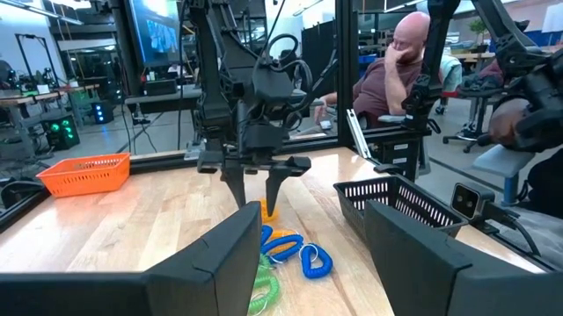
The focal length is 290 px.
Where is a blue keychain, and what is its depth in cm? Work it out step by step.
Location: (313, 272)
Endpoints: (302, 263), (330, 257)
Size in the image = √((330 - 302)² + (263 - 257)²) = 29 px
Actual size ≈ 3.6 cm
Depth = focal length × actual size / size in the image = 290 × 3.6 / 29 = 36.0 cm
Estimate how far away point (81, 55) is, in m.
4.436
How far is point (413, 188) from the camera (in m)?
0.420
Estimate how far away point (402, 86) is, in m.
1.420
